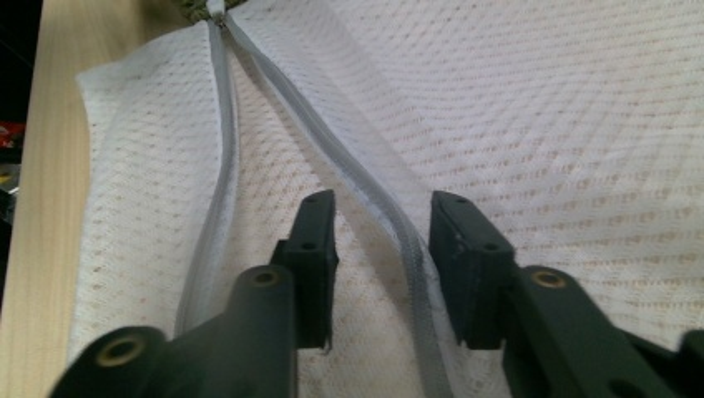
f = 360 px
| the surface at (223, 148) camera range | 16 cm |
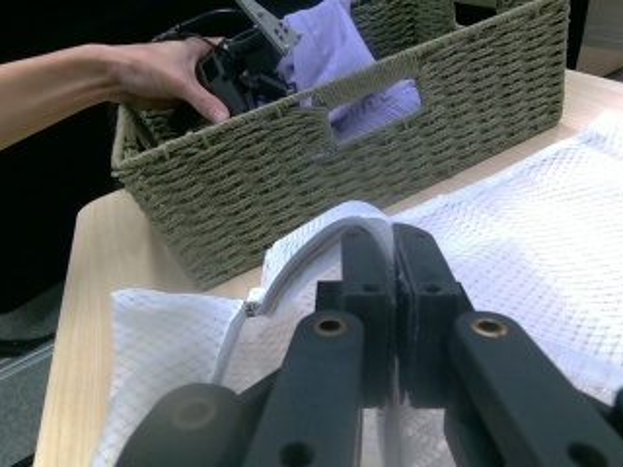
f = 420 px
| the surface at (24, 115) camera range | 39 cm |
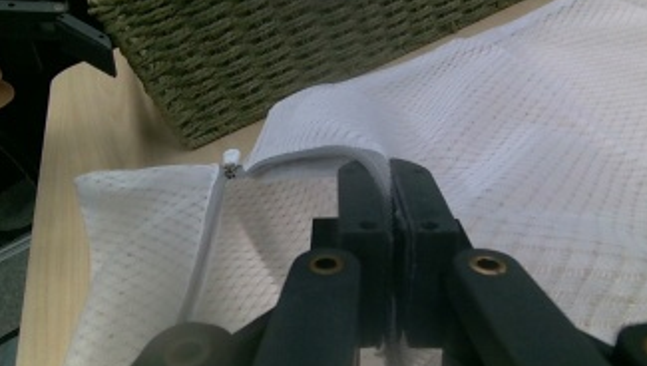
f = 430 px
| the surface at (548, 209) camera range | 22 cm |
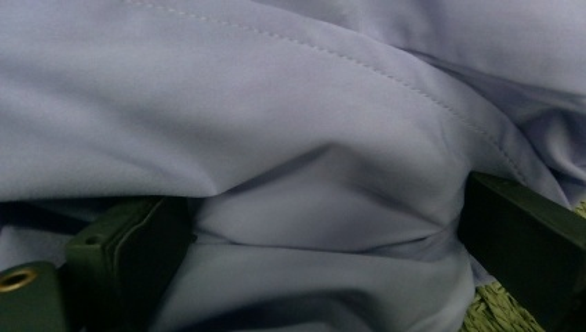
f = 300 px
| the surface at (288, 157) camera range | 7 cm |
